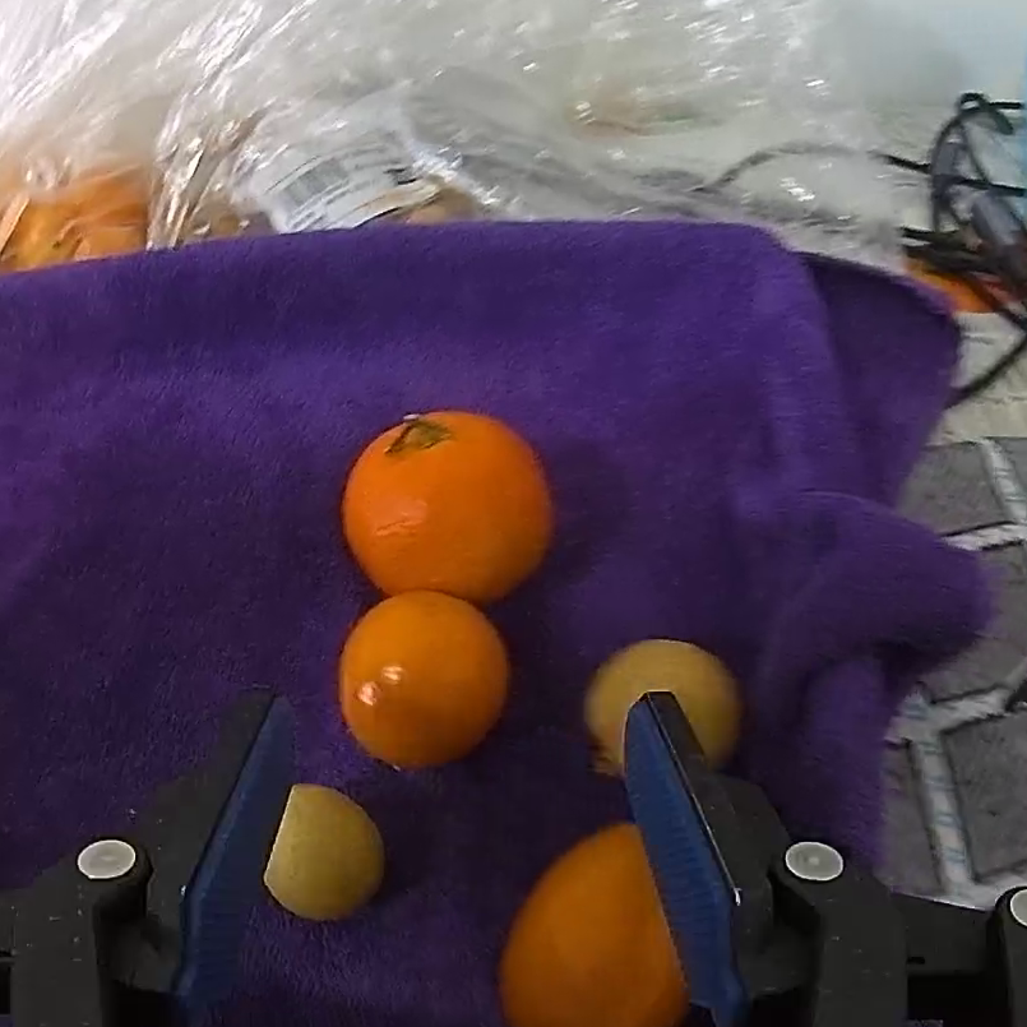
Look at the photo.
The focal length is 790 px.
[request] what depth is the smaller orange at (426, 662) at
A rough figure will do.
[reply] Approximately 14 cm.
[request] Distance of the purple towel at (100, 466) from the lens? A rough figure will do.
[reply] Approximately 21 cm.
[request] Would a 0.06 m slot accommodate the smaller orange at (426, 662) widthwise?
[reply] Yep.
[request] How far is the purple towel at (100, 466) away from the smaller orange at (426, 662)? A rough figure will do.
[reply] Approximately 13 cm.
